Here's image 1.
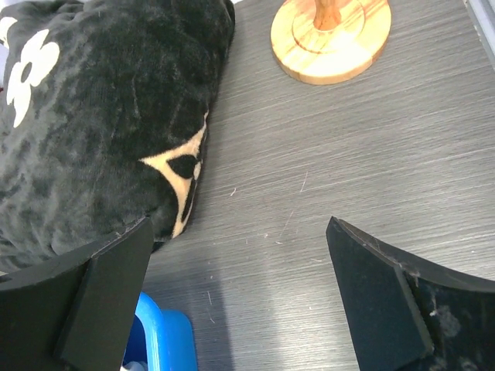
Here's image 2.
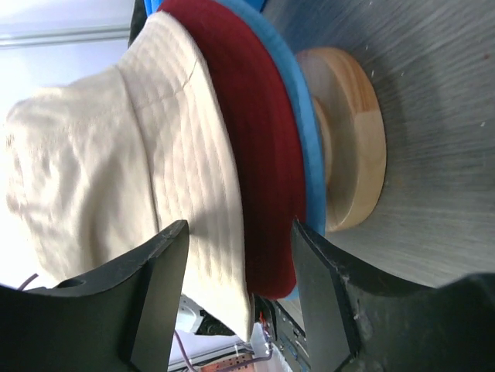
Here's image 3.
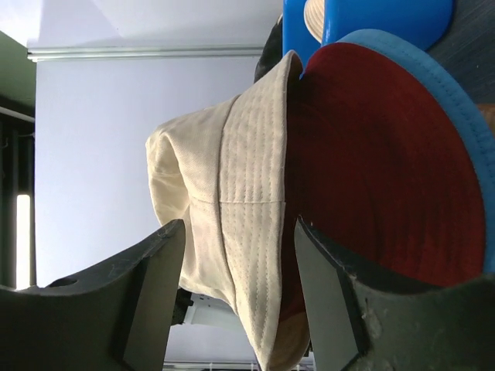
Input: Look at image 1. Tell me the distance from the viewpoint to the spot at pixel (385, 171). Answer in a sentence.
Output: It's about 354 millimetres away.
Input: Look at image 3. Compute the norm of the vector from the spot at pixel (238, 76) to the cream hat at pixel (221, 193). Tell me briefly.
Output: Close to 879 millimetres.
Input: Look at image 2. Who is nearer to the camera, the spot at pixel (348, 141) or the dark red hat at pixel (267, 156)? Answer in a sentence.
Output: The dark red hat at pixel (267, 156) is nearer the lens.
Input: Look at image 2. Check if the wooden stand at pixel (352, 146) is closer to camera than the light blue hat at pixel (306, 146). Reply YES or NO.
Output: NO
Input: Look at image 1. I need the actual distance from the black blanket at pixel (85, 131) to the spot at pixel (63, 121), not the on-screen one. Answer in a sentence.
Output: The distance is about 26 millimetres.
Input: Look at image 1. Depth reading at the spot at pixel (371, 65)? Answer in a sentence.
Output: It's about 390 millimetres away.
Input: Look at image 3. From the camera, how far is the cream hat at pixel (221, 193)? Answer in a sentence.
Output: It's roughly 184 millimetres from the lens.
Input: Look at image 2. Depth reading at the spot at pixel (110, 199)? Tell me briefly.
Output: About 164 millimetres from the camera.
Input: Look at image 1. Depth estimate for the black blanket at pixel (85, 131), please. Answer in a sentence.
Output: It's about 280 millimetres away.
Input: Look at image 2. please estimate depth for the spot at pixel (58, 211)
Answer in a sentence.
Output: It's about 164 millimetres away.
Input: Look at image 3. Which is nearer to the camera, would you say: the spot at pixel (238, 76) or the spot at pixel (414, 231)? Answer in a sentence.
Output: It looks like the spot at pixel (414, 231) is nearer.
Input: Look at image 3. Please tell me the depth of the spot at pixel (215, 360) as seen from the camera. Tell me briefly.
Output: Roughly 942 millimetres from the viewpoint.
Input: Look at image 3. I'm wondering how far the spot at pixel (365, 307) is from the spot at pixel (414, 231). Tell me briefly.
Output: Roughly 118 millimetres in a straight line.
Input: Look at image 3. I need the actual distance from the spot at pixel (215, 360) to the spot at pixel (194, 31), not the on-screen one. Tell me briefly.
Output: 1003 millimetres
